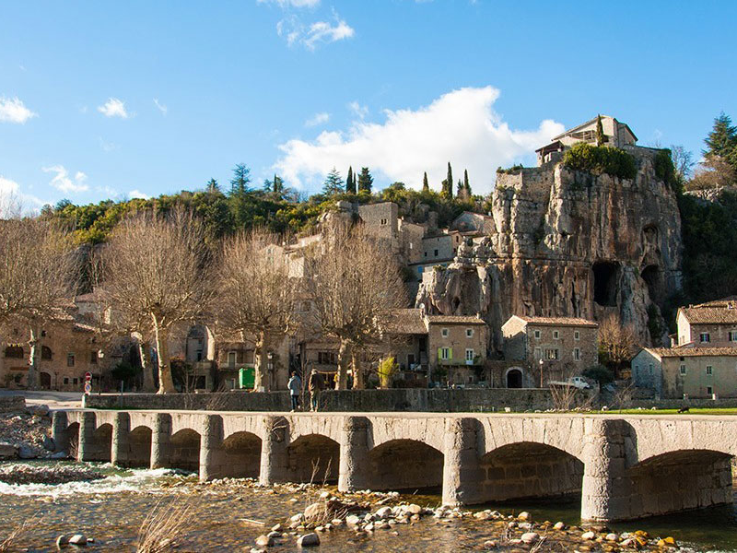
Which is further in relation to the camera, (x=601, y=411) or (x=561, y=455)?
(x=601, y=411)

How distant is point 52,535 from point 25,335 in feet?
158

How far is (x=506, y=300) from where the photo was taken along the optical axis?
255 ft

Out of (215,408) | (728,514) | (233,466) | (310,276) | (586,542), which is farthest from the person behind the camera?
(310,276)

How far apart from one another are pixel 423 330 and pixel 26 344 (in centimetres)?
3260

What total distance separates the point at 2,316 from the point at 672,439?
3562cm

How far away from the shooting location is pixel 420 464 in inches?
1055

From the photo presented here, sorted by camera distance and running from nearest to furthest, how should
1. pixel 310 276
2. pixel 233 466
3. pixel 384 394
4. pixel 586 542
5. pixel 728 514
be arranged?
1. pixel 586 542
2. pixel 728 514
3. pixel 233 466
4. pixel 384 394
5. pixel 310 276

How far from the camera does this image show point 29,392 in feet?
179

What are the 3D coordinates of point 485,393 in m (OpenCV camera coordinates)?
(8.67, 8.67, 58.81)

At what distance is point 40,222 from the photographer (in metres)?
54.3

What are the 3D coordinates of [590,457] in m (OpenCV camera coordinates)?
(5.20, 4.25, 18.52)

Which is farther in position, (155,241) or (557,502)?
(155,241)

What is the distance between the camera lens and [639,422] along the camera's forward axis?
18452 mm

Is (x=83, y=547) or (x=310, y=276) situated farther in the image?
(x=310, y=276)

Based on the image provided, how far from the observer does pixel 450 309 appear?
3025 inches

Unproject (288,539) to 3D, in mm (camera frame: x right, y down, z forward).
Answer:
(-1854, 6129, 18499)

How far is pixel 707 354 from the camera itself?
2412 inches

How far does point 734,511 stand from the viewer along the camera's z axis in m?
21.7

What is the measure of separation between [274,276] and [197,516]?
93.9 ft

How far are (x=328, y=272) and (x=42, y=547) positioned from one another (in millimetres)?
37182

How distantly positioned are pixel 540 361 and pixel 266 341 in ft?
93.5

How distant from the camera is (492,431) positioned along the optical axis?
21.0 metres
